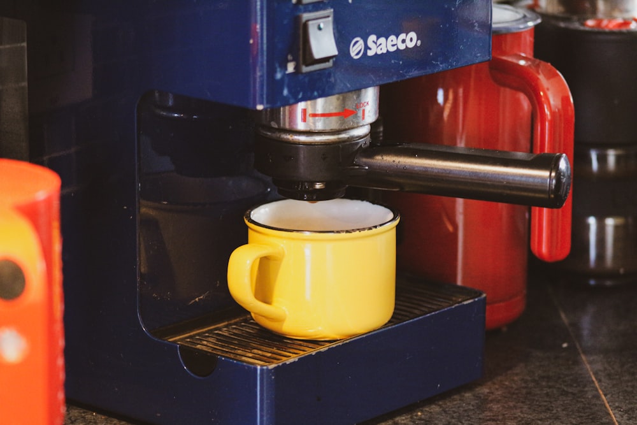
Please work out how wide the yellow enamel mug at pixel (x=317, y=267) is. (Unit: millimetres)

Just about 85 mm.

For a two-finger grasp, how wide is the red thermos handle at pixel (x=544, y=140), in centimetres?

My estimate is 2.6 cm.

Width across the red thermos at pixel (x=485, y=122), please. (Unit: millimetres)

About 133 mm.

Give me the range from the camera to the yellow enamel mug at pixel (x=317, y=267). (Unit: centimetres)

Estimated at 110.3 cm.

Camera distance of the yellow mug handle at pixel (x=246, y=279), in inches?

Maybe 42.7 in.

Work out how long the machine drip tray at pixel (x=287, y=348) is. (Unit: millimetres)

Best guess, 204 mm.

